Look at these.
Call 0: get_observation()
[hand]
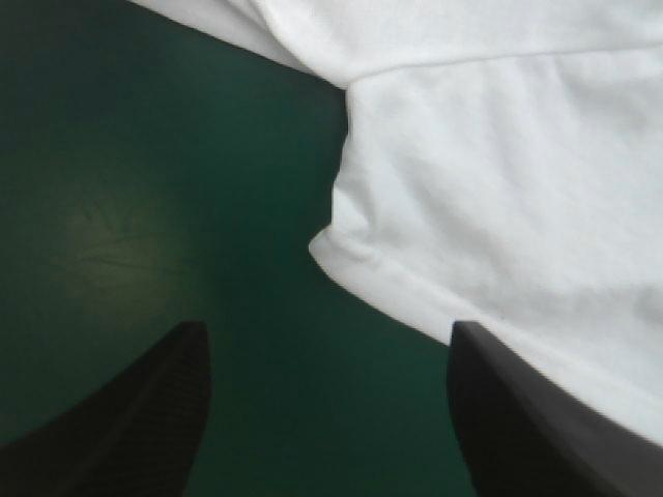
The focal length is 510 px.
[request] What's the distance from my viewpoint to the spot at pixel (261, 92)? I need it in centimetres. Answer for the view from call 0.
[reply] 18.8cm
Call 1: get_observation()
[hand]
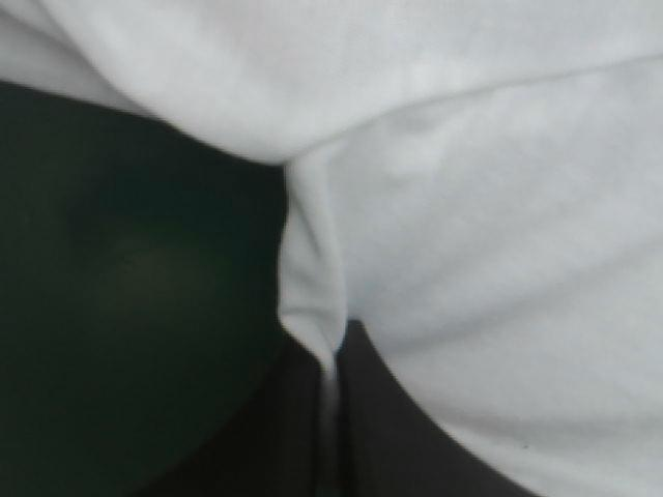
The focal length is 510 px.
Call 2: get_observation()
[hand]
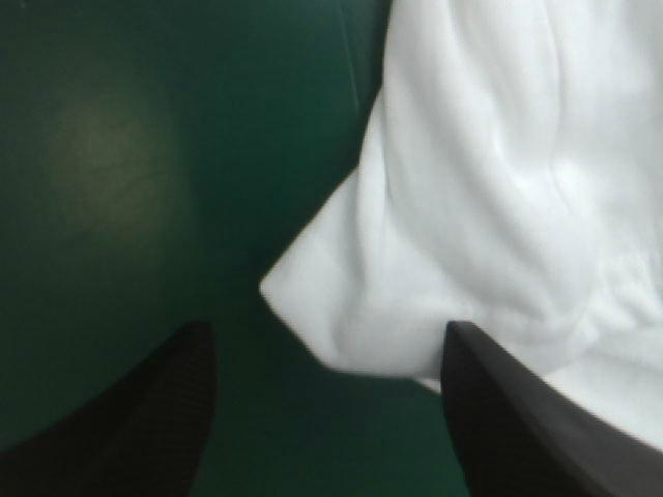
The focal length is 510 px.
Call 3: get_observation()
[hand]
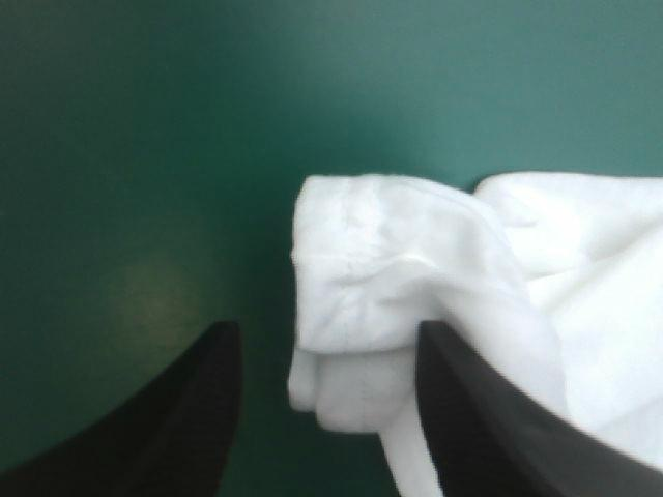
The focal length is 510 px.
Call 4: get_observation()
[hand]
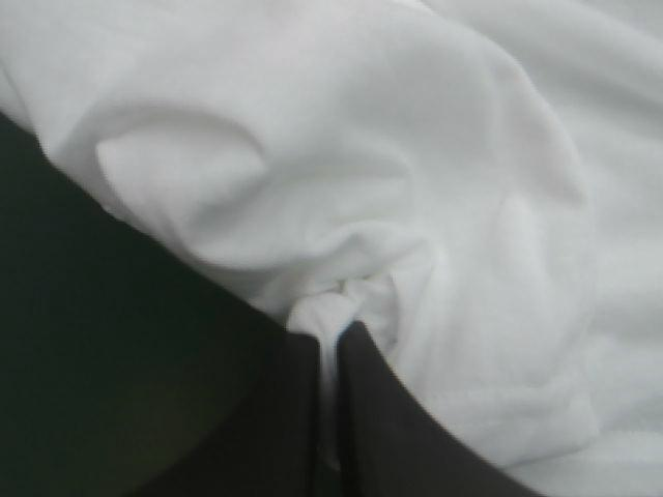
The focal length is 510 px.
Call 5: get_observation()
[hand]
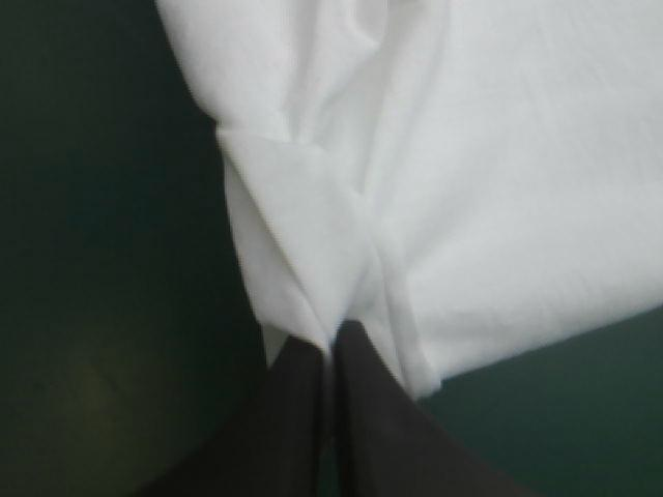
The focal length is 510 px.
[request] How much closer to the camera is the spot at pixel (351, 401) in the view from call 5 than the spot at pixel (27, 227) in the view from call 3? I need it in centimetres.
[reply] 9.1cm
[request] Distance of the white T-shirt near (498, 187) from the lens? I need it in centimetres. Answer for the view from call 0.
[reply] 19.7cm
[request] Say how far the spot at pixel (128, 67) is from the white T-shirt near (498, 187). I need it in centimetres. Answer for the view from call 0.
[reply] 14.4cm
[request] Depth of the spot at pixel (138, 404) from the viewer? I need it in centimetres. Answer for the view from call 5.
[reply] 19.4cm
